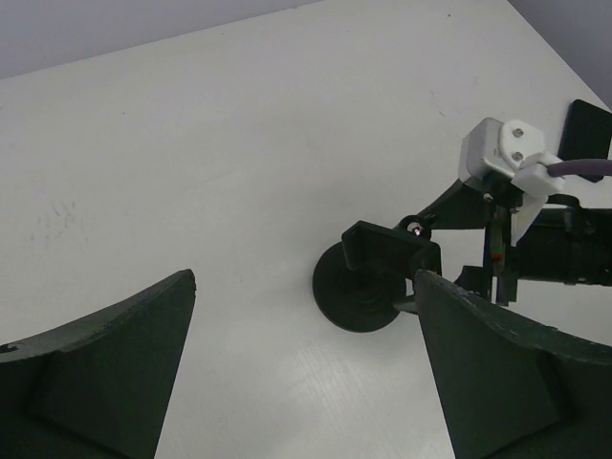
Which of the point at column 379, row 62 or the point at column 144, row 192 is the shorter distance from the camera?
The point at column 144, row 192.

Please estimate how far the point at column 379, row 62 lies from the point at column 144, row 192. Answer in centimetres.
I'd say 40.5 cm.

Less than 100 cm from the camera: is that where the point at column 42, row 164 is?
yep

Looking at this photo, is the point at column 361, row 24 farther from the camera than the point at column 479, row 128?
yep

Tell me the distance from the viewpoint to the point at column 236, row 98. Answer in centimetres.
About 52.9 cm from the camera.

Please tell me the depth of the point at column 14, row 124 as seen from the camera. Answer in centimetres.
Its depth is about 47.2 cm.

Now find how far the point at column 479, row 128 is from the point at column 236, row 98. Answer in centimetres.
approx 38.2 cm

